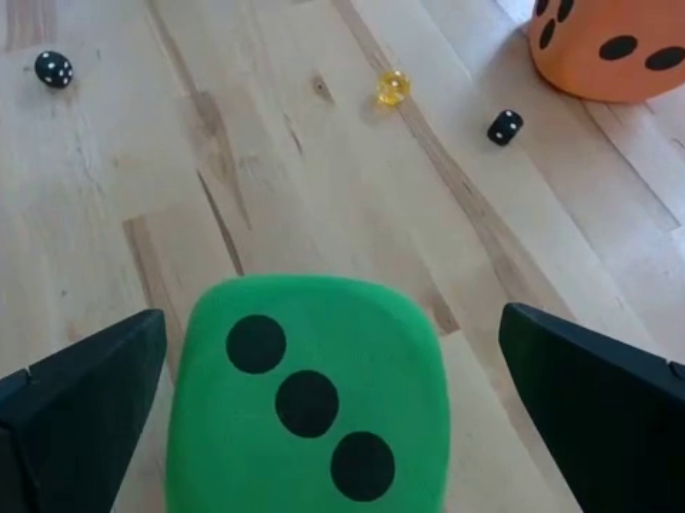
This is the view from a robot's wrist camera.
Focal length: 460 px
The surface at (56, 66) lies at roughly 235 millimetres from the camera.
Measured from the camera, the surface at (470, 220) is 251 millimetres away.
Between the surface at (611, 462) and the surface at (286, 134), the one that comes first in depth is the surface at (611, 462).
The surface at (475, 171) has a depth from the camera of 263 millimetres.
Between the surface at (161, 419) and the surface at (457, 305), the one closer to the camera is the surface at (161, 419).
